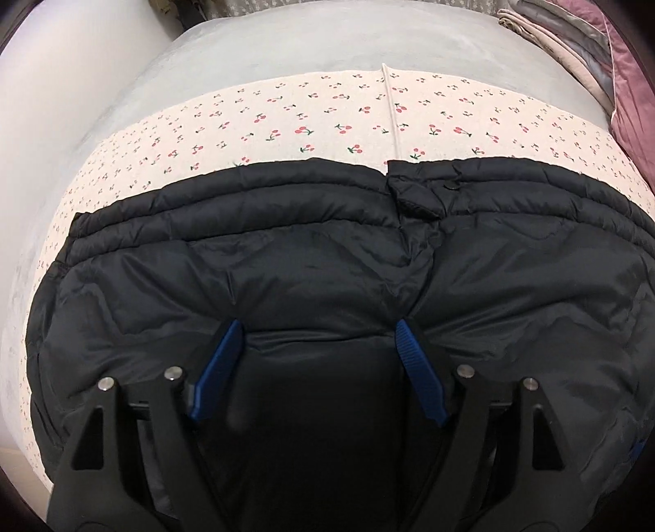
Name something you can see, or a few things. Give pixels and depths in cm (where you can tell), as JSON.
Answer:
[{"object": "grey blanket", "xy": [328, 45], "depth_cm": 32.7}, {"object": "large black puffer jacket", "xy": [328, 254]}, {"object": "cherry-print sheet", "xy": [311, 123], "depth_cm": 23.1}, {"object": "wall", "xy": [62, 82]}]

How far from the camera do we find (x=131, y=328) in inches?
4.82

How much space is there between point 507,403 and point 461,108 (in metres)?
0.297

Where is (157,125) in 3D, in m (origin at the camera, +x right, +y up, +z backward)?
(-0.263, 0.218, -0.305)

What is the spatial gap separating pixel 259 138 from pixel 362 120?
0.349ft

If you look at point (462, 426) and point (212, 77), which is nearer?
point (462, 426)

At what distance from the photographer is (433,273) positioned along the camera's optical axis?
0.114 m

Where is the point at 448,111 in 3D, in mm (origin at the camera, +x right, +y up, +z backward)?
(146, 166, -218)

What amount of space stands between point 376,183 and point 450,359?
11.2 centimetres

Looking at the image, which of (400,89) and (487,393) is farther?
(400,89)

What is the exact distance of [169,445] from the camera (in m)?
0.039

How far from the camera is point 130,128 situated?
0.338 m

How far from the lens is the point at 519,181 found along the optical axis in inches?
5.25

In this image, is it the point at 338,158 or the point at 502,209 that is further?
the point at 338,158

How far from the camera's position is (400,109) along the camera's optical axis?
226 mm

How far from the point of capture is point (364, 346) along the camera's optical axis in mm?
114

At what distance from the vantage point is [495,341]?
98 mm
